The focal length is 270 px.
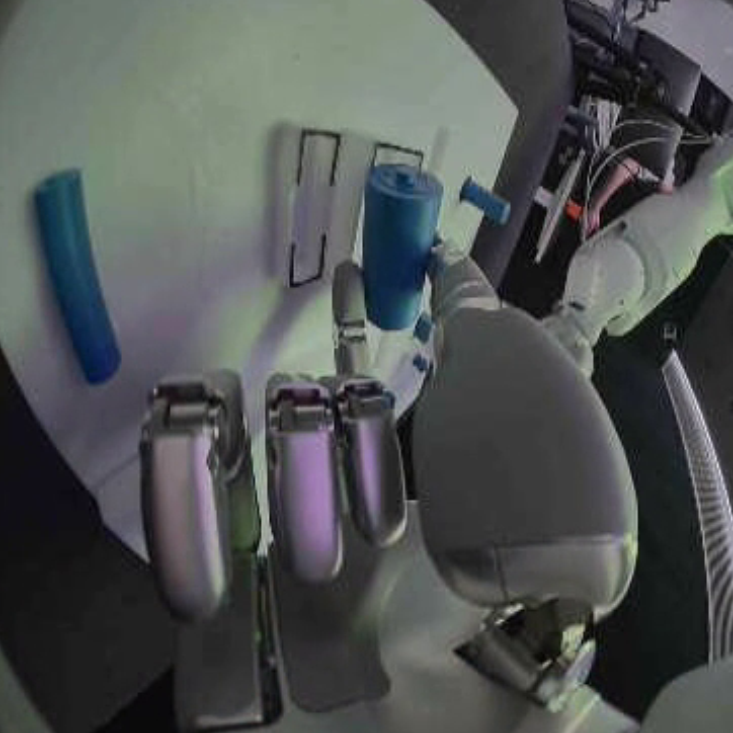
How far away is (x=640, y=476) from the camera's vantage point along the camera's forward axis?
0.912m

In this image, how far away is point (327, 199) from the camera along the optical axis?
0.366ft

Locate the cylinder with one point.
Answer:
(397,237)

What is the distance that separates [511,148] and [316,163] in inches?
11.61

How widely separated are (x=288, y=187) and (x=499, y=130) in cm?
23.7

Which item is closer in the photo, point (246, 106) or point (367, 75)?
point (246, 106)

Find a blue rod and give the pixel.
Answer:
(79, 274)

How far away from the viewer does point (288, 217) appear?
11.4 cm

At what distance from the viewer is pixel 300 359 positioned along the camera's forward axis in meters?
0.173

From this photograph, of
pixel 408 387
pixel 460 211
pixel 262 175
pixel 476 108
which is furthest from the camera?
pixel 408 387

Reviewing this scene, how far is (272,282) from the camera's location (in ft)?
0.419

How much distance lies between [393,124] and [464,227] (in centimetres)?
16.4

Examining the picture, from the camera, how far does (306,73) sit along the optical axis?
83mm

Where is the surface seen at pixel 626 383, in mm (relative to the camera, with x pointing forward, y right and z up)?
(1377, 1849, -129)

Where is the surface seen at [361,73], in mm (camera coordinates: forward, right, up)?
(97, -6, 106)

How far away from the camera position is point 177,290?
0.093 metres

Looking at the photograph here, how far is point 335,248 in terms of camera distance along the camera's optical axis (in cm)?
13.0

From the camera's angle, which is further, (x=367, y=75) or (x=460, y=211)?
(x=460, y=211)

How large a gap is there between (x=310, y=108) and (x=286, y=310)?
0.268ft
